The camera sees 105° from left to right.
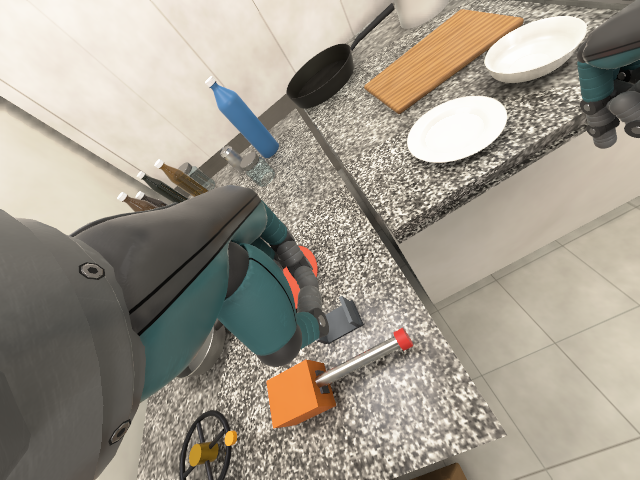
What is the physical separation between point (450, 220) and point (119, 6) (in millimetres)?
1317

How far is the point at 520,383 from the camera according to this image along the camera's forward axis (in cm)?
95.4

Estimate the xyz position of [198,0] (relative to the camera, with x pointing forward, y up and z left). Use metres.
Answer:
(0.900, 0.872, 0.442)

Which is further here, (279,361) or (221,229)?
(279,361)

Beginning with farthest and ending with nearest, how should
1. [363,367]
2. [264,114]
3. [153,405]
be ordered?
1. [264,114]
2. [153,405]
3. [363,367]

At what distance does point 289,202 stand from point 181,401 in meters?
0.660

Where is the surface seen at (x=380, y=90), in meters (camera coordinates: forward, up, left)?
(0.777, 0.470, -0.190)

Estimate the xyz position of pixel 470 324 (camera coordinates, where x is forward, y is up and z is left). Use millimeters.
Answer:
(1124, -384, -684)

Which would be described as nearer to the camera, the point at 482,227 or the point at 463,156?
the point at 463,156

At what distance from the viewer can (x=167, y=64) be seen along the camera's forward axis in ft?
3.275

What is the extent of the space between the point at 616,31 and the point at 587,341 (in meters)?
1.210

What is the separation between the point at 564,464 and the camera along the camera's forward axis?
2.671 ft

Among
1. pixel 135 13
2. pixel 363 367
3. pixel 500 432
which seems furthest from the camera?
pixel 135 13

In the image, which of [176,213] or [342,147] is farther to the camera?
[342,147]

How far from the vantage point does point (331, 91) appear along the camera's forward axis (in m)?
0.931

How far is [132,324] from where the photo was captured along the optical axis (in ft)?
0.165

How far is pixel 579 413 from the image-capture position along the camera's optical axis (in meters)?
0.848

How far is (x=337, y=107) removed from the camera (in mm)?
896

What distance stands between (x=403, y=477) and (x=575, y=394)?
71.0 cm

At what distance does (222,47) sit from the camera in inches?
39.81

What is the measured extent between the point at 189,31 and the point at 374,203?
1016mm

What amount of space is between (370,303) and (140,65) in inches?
48.98

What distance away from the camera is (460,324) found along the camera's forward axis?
1.143 m
